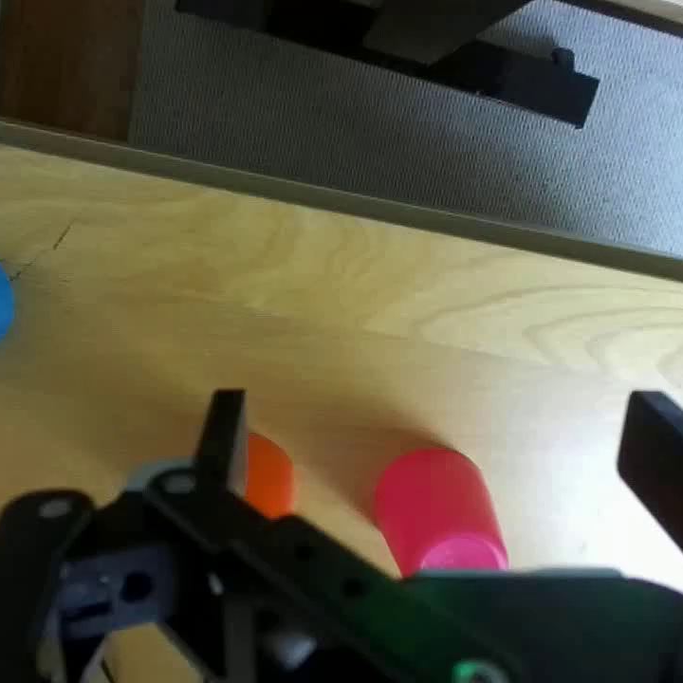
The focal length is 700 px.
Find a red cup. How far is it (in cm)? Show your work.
Position in the image: (434, 515)
Edge pixels: (381, 533), (491, 501)
Apparent size = √((491 - 381)² + (533 - 501)²) = 115 px
Real size ≈ 6.8 cm
Distance = focal length · real size / apparent size = 700 · 6.8 / 115 = 41.4 cm
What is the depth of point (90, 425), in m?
0.444
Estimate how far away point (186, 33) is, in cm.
110.3
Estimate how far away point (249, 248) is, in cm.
41.5
